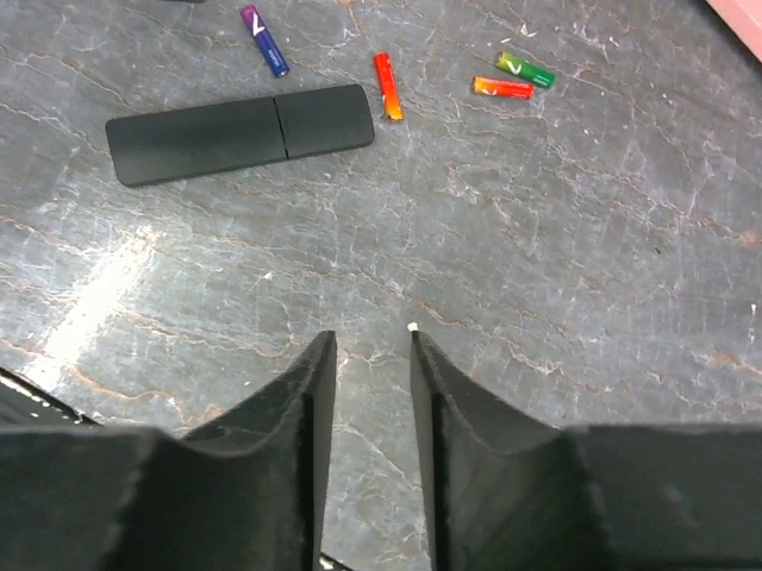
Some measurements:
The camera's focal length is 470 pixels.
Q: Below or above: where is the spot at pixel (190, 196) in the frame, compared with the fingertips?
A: Above.
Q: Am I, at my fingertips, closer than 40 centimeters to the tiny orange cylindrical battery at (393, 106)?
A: Yep.
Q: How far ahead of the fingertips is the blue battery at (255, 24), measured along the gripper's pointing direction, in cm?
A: 21.6 centimeters.
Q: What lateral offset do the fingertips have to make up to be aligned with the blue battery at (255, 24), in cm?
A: Left by 6.9 centimeters.
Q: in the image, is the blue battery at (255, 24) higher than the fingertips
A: Yep.
